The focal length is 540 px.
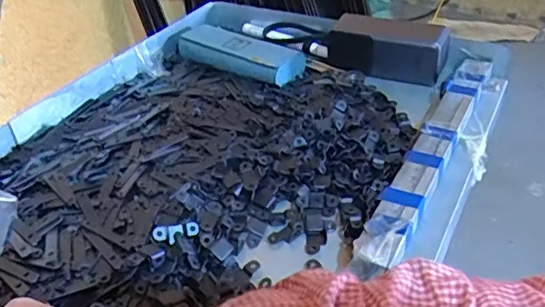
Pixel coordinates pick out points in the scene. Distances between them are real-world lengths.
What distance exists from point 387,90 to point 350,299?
352mm

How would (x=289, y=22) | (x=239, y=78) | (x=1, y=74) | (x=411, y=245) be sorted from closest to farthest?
(x=411, y=245) → (x=239, y=78) → (x=289, y=22) → (x=1, y=74)

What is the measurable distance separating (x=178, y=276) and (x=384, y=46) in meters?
0.349

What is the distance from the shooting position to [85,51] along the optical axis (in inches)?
57.99

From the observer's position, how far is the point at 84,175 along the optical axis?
1.545 feet

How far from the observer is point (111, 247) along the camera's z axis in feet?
1.308

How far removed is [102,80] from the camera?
23.62 inches

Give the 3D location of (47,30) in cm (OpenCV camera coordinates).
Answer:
(-56.2, -30.9, 134.1)

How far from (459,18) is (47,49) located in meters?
1.726

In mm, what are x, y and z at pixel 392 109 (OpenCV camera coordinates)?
(121, -44, 542)

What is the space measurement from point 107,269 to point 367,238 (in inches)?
7.38

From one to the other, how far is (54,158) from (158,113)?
11.3 centimetres

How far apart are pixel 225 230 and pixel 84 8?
1203mm

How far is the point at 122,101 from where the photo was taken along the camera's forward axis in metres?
0.589

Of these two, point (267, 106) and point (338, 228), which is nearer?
point (338, 228)

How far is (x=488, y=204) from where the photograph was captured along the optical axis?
5.341 ft

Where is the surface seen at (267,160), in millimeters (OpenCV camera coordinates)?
(-4, 7, 473)

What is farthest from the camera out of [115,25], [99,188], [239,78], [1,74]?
[115,25]

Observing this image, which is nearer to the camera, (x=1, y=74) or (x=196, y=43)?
(x=196, y=43)

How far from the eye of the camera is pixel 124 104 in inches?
23.00

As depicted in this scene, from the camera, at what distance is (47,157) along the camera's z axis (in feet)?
1.637

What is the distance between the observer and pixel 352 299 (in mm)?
280

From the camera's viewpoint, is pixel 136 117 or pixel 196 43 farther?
pixel 196 43
